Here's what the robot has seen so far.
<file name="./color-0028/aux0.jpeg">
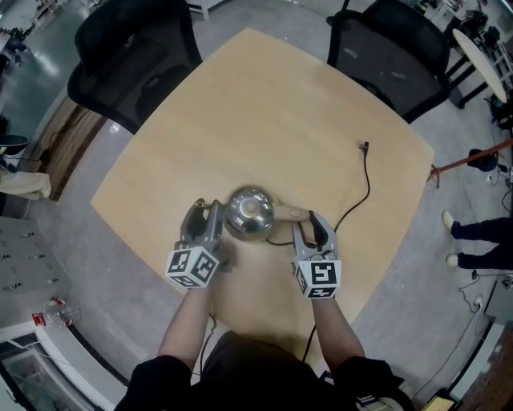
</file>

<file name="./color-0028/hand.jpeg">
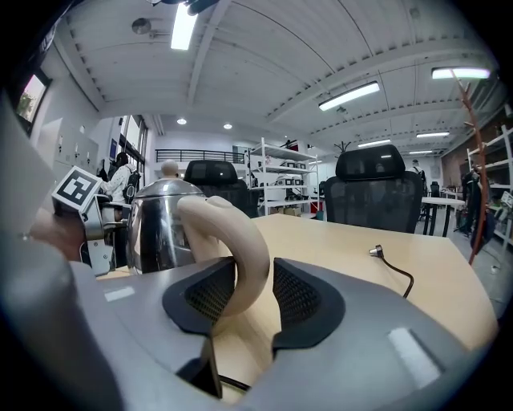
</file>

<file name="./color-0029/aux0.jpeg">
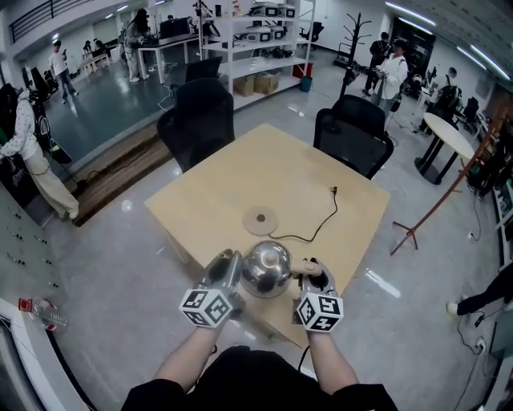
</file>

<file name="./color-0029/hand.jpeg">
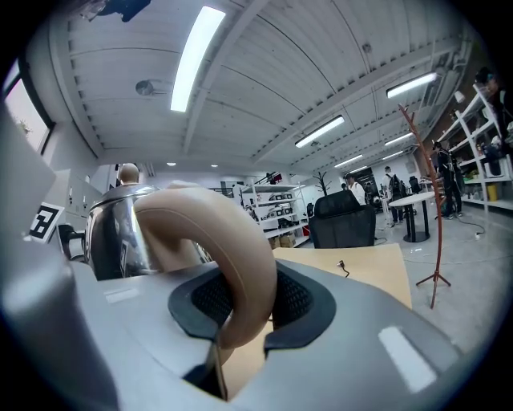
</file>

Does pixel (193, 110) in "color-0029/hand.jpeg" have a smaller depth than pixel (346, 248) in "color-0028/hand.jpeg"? No.
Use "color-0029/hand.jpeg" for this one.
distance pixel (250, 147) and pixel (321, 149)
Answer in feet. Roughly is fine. Roughly 6 feet.
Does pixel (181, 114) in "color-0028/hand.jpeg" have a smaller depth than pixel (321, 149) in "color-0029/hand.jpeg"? Yes.
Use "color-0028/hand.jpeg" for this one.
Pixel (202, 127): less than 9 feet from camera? No.
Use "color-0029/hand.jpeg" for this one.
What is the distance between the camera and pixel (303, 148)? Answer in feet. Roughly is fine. Roughly 8 feet.
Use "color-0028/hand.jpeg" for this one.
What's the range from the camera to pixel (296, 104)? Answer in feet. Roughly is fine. Roughly 5 feet.
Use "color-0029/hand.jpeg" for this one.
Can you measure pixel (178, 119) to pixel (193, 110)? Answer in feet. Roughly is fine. Roughly 1 foot.
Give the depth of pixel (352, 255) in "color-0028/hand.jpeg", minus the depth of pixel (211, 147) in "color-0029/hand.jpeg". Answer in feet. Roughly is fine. -5 feet.
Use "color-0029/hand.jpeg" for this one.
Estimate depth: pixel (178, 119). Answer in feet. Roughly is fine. Roughly 4 feet.
